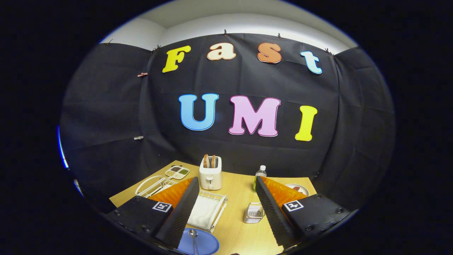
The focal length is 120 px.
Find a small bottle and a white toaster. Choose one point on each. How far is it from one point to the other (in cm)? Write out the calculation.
Small bottle: at (262, 172), depth ≈ 55.5 cm
White toaster: at (210, 173), depth ≈ 55.8 cm
Gap across the image ≈ 27.0 cm
Depth gap = 55.8 - 55.5 = 0.3 cm
Straight-line distance = √(gap across the image² + depth gap²) = √(27.0² + 0.3²) = 27.0 cm
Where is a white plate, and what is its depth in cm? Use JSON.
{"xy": [305, 191], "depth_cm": 50.4}
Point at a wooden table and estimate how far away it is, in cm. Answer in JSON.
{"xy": [240, 198], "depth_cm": 53.7}
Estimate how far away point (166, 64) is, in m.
0.78
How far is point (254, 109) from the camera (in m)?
0.76
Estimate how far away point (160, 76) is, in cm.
81.5
